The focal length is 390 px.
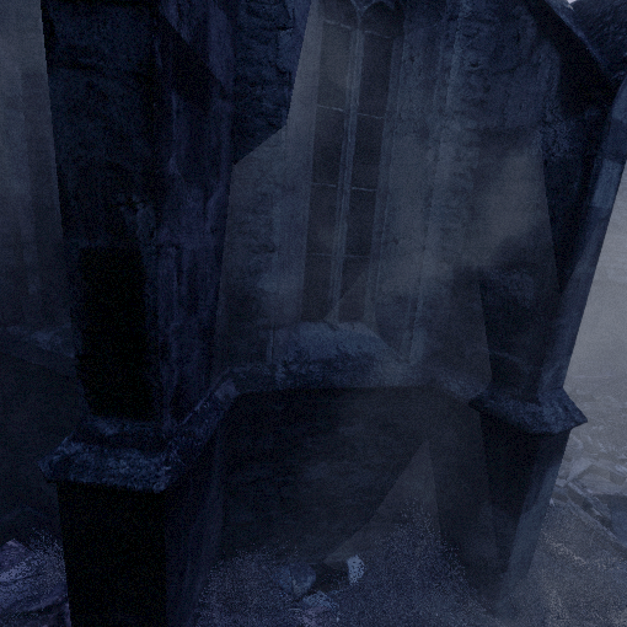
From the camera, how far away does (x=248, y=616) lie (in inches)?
128

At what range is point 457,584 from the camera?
12.0ft

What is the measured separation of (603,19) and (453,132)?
1189 millimetres

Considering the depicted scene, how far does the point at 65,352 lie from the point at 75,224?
7.89ft

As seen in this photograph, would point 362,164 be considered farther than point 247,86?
Yes

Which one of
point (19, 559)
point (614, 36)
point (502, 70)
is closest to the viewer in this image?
point (614, 36)

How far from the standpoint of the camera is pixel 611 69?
9.14 feet

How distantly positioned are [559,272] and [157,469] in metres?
3.20

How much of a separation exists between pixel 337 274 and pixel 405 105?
1.66 m

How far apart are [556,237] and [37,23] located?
5002 mm

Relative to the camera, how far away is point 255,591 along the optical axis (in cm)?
332

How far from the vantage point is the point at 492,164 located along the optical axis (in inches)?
138

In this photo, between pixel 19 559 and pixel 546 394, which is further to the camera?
pixel 19 559

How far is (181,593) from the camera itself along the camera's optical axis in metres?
2.60

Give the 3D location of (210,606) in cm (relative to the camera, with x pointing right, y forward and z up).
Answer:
(-92, 337, -263)

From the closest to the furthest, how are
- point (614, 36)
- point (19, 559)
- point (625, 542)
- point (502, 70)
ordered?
1. point (614, 36)
2. point (502, 70)
3. point (19, 559)
4. point (625, 542)

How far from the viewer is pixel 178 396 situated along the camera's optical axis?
252cm

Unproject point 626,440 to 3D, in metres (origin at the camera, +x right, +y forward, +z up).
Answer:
(6.12, 7.43, -2.50)

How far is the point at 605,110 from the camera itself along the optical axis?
111 inches

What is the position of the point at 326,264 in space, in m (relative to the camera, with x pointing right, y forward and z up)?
(0.13, 4.02, 0.48)

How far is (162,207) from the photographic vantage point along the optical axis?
6.90 ft

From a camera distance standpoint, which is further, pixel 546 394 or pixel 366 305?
pixel 366 305

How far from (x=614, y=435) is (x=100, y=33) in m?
9.60
